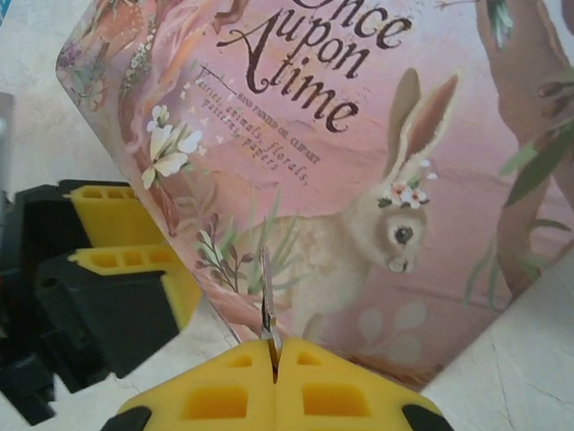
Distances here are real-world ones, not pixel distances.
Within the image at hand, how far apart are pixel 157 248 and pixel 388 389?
0.14 meters

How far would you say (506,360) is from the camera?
6.33 inches

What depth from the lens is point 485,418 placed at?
0.526ft

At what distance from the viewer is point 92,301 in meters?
0.15

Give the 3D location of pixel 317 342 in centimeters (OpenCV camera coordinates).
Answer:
(0.8, 3.5, 11.2)

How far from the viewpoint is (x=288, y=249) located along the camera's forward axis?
4.87 inches

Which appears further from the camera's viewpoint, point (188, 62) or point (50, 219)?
point (50, 219)

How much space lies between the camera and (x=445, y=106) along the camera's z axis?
0.353 ft

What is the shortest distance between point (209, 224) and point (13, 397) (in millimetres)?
108

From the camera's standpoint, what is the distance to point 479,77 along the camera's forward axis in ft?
0.34

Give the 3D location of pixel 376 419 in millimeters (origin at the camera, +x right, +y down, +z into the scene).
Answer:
(14, 31, 62)

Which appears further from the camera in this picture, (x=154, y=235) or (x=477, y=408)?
(x=154, y=235)

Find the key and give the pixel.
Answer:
(266, 302)

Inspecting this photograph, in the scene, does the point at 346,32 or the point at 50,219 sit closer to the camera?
the point at 346,32

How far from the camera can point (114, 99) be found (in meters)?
0.18

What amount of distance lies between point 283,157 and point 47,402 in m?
0.14

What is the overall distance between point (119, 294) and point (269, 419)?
116 mm

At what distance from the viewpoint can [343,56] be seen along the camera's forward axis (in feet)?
0.41
